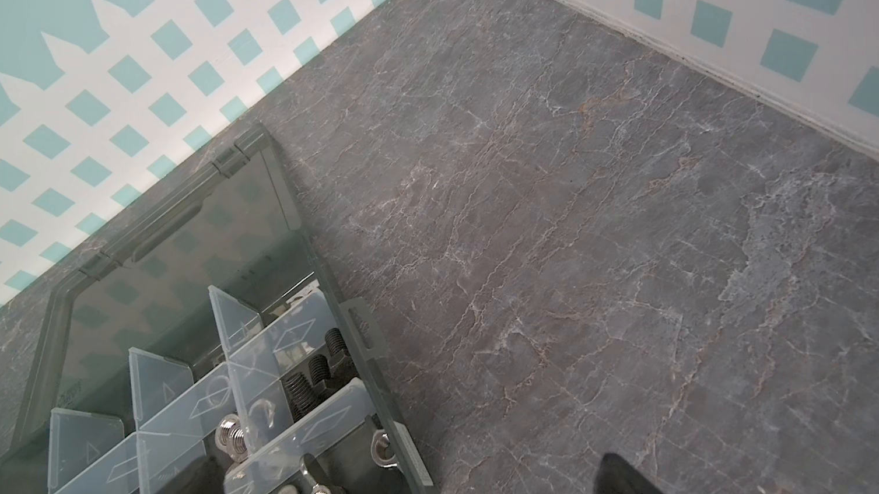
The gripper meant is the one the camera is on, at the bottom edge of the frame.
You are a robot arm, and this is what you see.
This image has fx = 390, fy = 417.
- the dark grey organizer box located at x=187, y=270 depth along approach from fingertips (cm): 28.9
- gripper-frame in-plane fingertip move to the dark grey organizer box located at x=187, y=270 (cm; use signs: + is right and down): -21.9, 9.9
